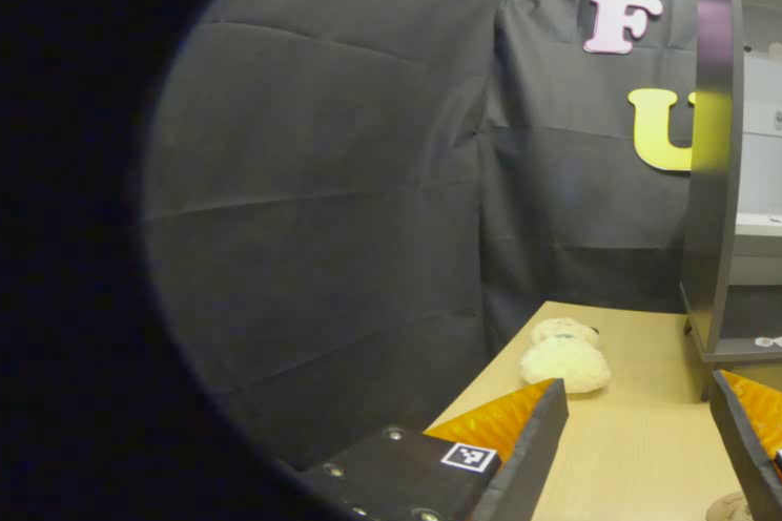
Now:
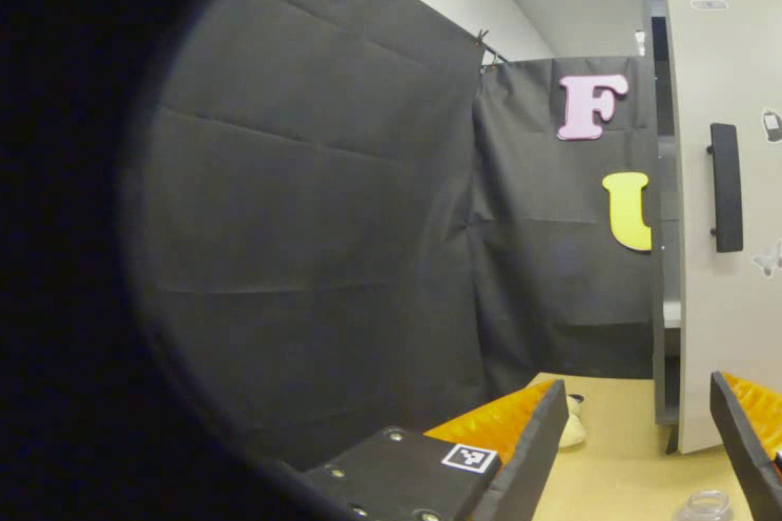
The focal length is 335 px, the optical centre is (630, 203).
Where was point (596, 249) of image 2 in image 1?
[617, 164]
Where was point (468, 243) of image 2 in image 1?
[477, 150]
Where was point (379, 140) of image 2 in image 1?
[394, 35]
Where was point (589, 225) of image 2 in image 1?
[611, 138]
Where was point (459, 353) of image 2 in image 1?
[457, 276]
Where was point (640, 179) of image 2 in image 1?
[669, 96]
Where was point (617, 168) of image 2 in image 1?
[644, 84]
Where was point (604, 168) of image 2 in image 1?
[631, 83]
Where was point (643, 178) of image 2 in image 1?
[672, 96]
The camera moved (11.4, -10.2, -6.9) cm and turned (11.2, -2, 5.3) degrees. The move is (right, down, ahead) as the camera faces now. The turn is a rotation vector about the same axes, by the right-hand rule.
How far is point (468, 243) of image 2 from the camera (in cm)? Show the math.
Same point in image 1: (477, 150)
Lens distortion: too large to triangulate
Estimated depth ~ 113.1 cm
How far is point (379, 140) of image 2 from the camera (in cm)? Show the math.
Same point in image 1: (394, 35)
Lens distortion: too large to triangulate
Estimated depth ~ 81.4 cm
